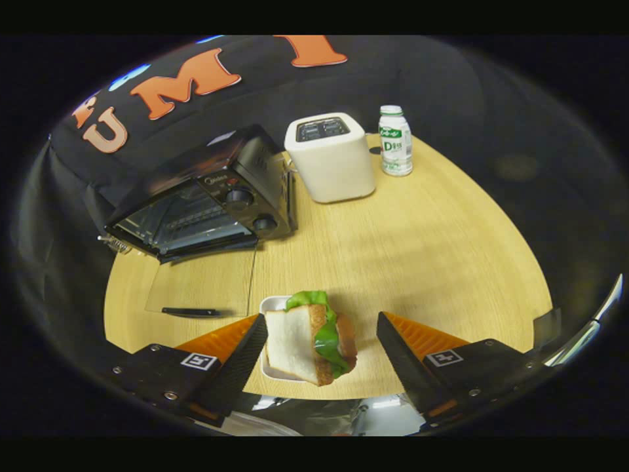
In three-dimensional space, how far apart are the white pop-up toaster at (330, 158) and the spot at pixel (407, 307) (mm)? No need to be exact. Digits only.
263
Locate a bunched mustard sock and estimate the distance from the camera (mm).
not visible
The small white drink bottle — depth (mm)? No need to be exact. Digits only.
326
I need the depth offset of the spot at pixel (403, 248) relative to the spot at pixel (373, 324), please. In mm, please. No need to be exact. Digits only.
55
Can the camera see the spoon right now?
no
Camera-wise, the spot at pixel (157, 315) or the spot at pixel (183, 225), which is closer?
spot at pixel (157, 315)
